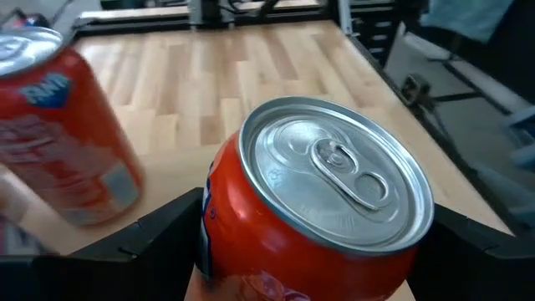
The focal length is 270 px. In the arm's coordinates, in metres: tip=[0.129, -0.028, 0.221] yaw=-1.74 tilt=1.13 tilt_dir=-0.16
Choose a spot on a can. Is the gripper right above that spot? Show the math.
Can: pixel (318, 203)
Where the gripper would land: (294, 200)
Error right in the picture ≈ 0.004 m
Error up in the picture ≈ -0.022 m
Picture right, in the arm's axes = (cos(yaw), sin(yaw)) = (cos(-1.74), sin(-1.74)) = (-0.168, -0.986)
Picture up, in the arm's axes = (-sin(yaw), cos(yaw)) = (0.986, -0.168)
Move = error right × picture right + error up × picture up = 0.004 × (-0.168, -0.986) + (-0.022) × (0.986, -0.168) = (-0.022, 0.000) m
New position = tip + move = (0.129, -0.028) + (-0.022, 0.000) = (0.107, -0.028) m
Length of the move = √((-0.022)² + 0.000²) = 0.022 m
Lined up (within 0.02 m)? 0.022 ≥ 0.02, so no
